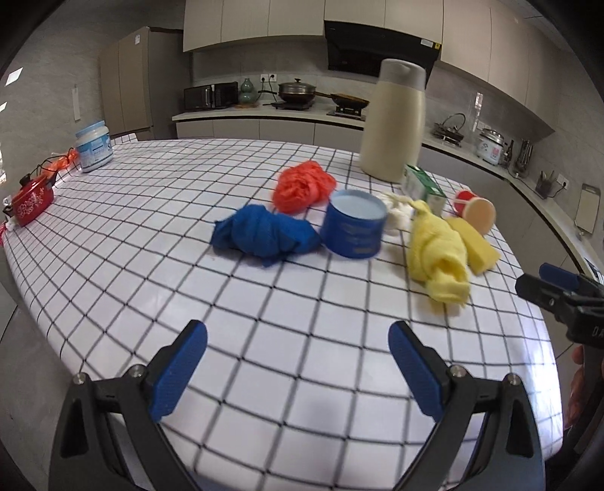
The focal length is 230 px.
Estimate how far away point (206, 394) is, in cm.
13.8
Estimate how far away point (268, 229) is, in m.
0.224
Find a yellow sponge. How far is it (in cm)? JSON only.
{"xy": [476, 246], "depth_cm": 25.1}
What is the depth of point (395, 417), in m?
0.129
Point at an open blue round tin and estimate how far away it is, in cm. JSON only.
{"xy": [355, 227], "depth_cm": 22.8}
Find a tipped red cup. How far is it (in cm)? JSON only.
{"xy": [476, 210], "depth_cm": 29.2}
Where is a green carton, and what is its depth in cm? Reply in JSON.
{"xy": [423, 185], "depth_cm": 30.7}
